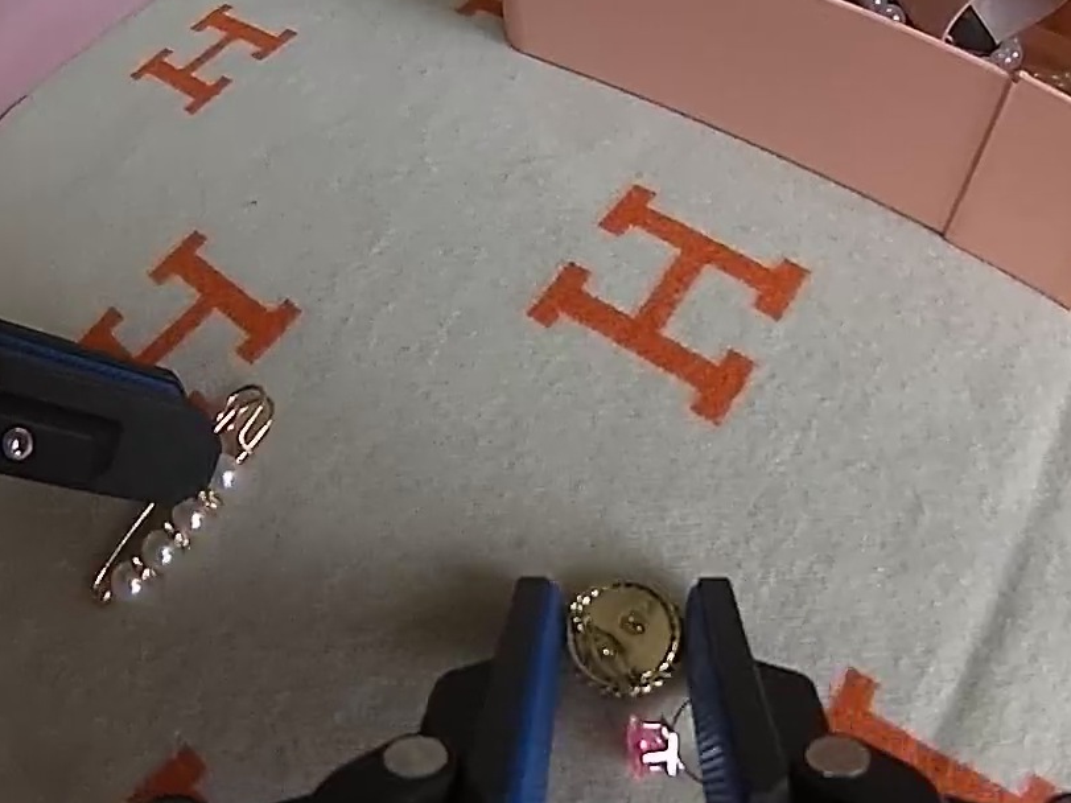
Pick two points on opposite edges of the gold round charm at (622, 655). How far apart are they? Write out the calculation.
Actual span ≈ 1.8 cm
Edges: (620, 696), (627, 581)
Span in the image = √((627 − 620)² + (696 − 581)²) = 115 px
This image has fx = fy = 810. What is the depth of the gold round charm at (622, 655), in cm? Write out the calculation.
Depth = focal length × actual span ÷ span in the image = 810 × 1.8 ÷ 115 = 12.7 cm
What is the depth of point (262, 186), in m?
0.182
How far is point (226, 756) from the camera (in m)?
0.113
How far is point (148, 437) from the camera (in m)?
0.114
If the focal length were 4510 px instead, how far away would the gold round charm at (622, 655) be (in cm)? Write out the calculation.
Depth = focal length × actual span ÷ span in the image = 4510 × 1.8 ÷ 115 = 70.6 cm
